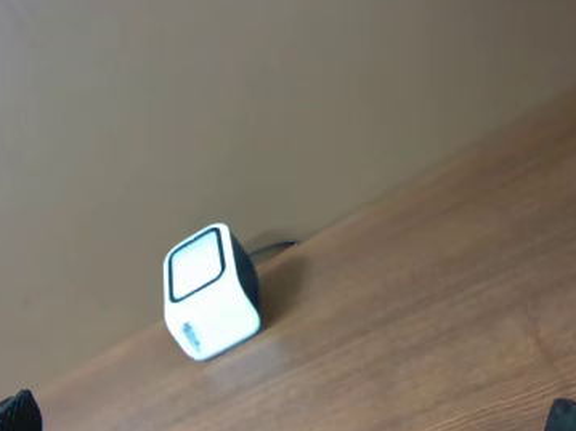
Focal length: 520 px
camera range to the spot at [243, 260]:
55.9 cm
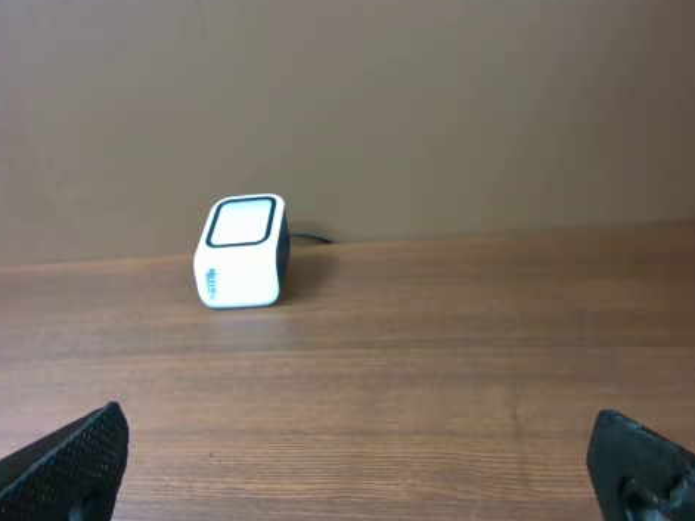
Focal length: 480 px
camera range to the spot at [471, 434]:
32.8 cm
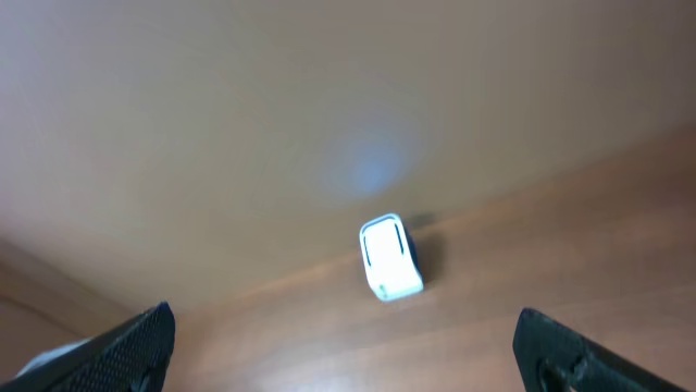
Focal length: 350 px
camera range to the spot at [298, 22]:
49.1 cm
